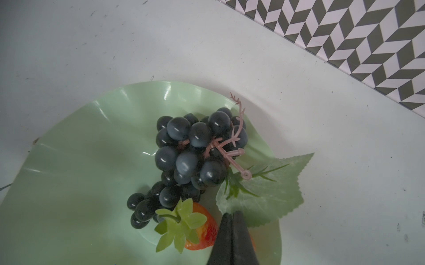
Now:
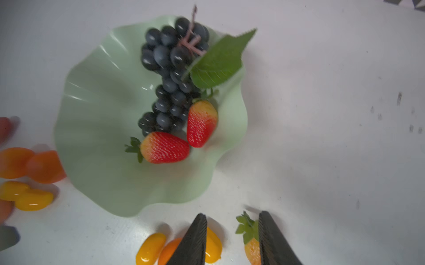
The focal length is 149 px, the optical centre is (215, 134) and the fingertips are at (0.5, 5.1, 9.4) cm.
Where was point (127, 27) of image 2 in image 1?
[140, 83]
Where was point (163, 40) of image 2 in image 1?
[192, 140]
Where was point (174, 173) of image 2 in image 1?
out of view
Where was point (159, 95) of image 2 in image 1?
[167, 181]
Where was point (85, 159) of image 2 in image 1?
out of view
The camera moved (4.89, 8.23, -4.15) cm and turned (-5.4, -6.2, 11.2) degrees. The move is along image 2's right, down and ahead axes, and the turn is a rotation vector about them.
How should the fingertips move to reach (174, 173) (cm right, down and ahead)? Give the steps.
Same point in image 1: out of view, so can't triangulate
Estimated depth ≈ 18.3 cm
Right of the camera ≈ -5.1 cm
Down from the camera ≈ 4.5 cm
From the fingertips = (right, down, depth) − fingertips = (-5.1, 4.5, 18.3) − (0.5, 5.1, 9.4) = (-5.6, -0.6, 8.9) cm
Between the fingers? no
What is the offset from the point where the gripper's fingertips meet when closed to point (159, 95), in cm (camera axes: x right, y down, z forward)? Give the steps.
Same point in image 1: (167, 181)
Lens distortion: small
With the camera's turn undone = (167, 181) rotated by (5.4, 6.2, -11.2) degrees = (193, 171)
Disparity in y = 171 − 95 = 76 px
Pixels from centre = 171 − 134 = 37 px
Depth = (focal length × move down − pixels from centre × move ahead) ÷ disparity = (149 × 8.23 − 37 × (-4.15)) ÷ 76 = (1226.27 − (-153.55)) ÷ 76 = 1379.82 ÷ 76 = 18.2 cm
Right of the camera ≈ -6.8 cm
Down from the camera ≈ -4.5 cm
From the fingertips = (right, down, depth) − fingertips = (-6.8, -4.5, 18.2) − (0.5, 5.1, 9.4) = (-7.3, -9.6, 8.8) cm
Between the fingers? no
